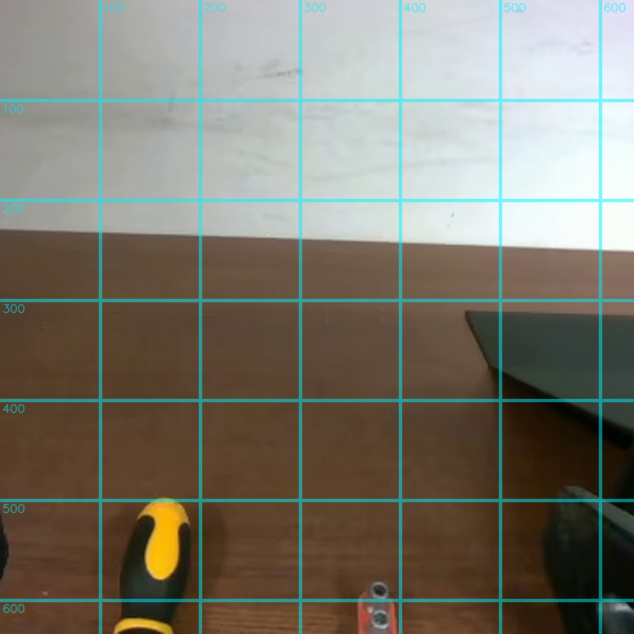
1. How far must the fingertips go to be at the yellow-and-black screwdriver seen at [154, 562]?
~17.4 cm
